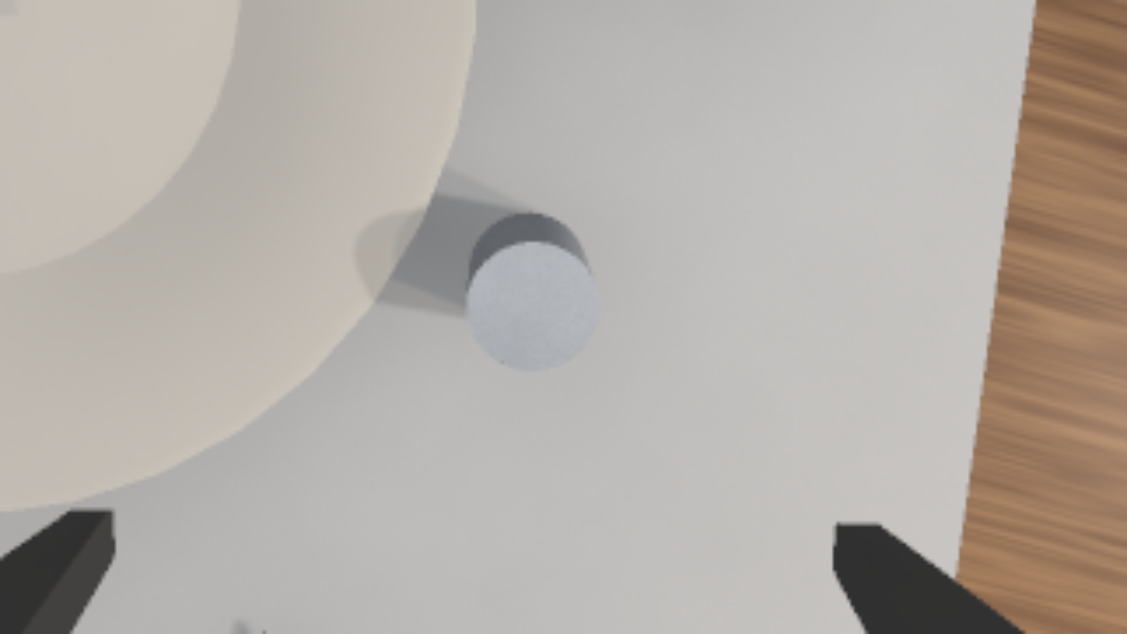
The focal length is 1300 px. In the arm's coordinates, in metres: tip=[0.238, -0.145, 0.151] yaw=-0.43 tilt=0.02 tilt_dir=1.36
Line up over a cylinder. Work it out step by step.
Cylinder: at (530, 292)
Where the gripper would land: (479, 312)
Gap right in the picture ≈ 0.009 m
Gap up in the picture ≈ 0.012 m
Picture right, in the arm's axes = (cos(yaw), sin(yaw)) = (cos(-0.43), sin(-0.43)) = (0.909, -0.417)
Picture up, in the arm's axes = (-sin(yaw), cos(yaw)) = (0.417, 0.909)
Move = gap right * picture right + gap up * picture up = 0.009 * (0.909, -0.417) + 0.012 * (0.417, 0.909) = (0.013, 0.007) m
Goal = tip + move = (0.238, -0.145) + (0.013, 0.007) = (0.251, -0.138) m
Distance to move = sqrt(0.013^2 + 0.007^2) = 0.015 m
Already lined up (within 0.02 m)? 0.015 < 0.02, so yes
